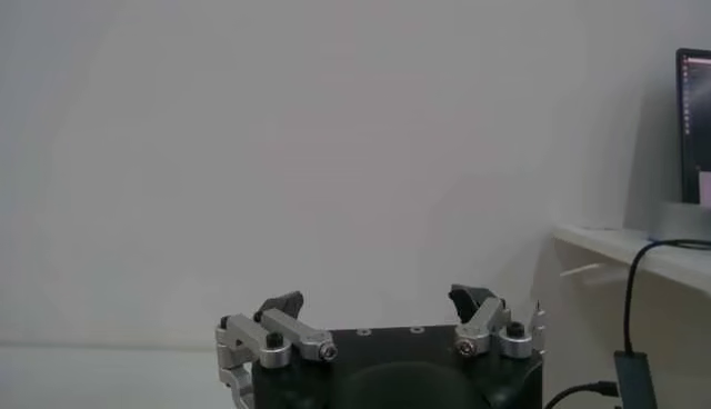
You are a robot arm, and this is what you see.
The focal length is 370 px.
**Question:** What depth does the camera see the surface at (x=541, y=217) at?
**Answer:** 51.5 cm

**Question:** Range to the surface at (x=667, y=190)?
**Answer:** 51.0 cm

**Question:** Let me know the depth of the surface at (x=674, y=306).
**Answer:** 42.6 cm

